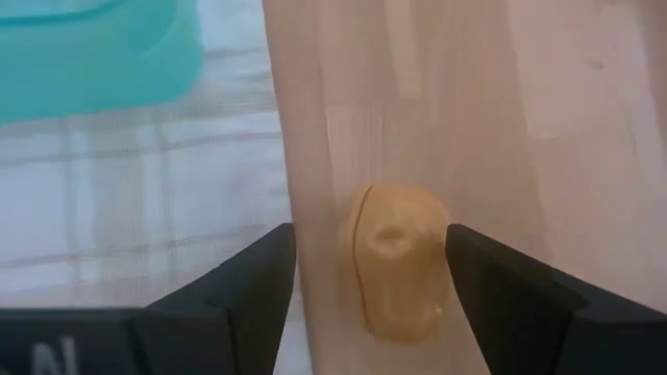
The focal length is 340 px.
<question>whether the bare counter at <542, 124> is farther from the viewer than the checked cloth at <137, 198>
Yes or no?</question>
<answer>Yes</answer>
